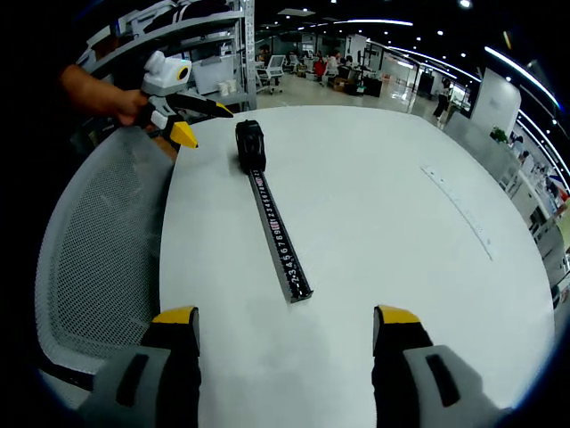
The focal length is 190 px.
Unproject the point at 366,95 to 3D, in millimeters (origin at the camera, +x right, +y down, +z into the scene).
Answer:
(1893, -3031, 3559)

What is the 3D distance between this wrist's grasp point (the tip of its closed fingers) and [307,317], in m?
0.08

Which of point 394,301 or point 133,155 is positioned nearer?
point 394,301

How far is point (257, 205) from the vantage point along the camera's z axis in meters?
0.28

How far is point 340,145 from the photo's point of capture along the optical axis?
41.8 cm

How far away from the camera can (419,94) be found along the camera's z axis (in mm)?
3539

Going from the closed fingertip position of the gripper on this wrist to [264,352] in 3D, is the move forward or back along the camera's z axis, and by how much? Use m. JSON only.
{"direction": "forward", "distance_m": 0.036}

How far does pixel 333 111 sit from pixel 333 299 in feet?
2.08

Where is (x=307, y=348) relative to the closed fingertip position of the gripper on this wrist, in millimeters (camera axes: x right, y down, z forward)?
(16, 72, 40)

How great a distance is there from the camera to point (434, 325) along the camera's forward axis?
0.17 m

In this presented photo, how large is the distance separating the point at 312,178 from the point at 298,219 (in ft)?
0.33

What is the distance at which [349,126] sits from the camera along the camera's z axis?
50.8 centimetres

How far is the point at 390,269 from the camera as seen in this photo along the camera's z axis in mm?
223

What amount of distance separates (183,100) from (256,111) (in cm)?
35.5

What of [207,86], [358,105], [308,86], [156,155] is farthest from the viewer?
[308,86]

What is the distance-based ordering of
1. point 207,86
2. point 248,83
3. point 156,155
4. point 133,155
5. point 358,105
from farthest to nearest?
point 358,105 > point 207,86 > point 248,83 > point 156,155 > point 133,155

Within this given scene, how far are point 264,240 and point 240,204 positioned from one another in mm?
78

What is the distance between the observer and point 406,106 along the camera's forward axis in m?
3.47

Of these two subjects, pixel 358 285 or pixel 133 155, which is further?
pixel 133 155

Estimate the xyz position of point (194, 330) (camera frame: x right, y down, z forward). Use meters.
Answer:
(-0.044, 0.051, 0.069)

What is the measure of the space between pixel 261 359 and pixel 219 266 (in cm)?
12.5

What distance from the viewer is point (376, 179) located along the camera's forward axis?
1.121 ft

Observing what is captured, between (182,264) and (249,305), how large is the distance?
0.11m

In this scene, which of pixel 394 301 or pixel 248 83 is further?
pixel 248 83

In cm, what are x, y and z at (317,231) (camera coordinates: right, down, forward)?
(4.0, 1.5, 26.0)

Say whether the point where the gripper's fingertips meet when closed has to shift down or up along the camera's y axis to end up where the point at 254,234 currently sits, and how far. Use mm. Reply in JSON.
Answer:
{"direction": "up", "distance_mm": 42}

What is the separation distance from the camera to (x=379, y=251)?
0.788 feet
